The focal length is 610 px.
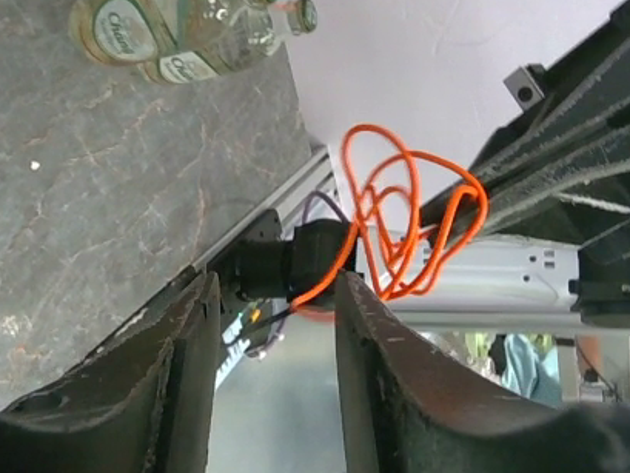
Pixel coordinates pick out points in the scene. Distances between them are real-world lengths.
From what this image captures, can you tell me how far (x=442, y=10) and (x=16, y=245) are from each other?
59.0 centimetres

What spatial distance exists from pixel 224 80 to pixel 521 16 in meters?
0.38

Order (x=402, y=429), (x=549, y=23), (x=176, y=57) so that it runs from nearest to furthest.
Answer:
(x=402, y=429)
(x=176, y=57)
(x=549, y=23)

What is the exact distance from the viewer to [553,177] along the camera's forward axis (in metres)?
0.17

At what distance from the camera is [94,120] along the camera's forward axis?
48.1 centimetres

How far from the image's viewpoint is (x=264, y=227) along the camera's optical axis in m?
0.71

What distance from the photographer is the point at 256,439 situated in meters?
0.69

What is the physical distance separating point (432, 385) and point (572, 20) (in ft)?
2.49

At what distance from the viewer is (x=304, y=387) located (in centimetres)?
80.5

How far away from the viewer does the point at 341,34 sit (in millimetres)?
815

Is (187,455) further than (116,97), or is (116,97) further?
(116,97)

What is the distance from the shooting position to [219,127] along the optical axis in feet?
2.13

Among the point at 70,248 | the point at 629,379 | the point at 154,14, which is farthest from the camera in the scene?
the point at 629,379

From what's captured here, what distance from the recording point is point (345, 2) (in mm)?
791

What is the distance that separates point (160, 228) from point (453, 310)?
50.9cm

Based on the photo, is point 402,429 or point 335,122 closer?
point 402,429

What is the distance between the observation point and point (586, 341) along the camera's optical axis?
1.07m

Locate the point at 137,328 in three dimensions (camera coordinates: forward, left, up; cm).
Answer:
(51.7, 15.3, -7.9)

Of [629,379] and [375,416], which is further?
[629,379]

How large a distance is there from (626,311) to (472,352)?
54.4 centimetres

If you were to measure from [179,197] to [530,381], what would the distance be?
4.812ft

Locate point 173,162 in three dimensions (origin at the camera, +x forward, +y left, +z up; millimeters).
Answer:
(575, 137, 72)

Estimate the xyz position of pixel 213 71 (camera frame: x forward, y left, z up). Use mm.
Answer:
(503, 87, 140)
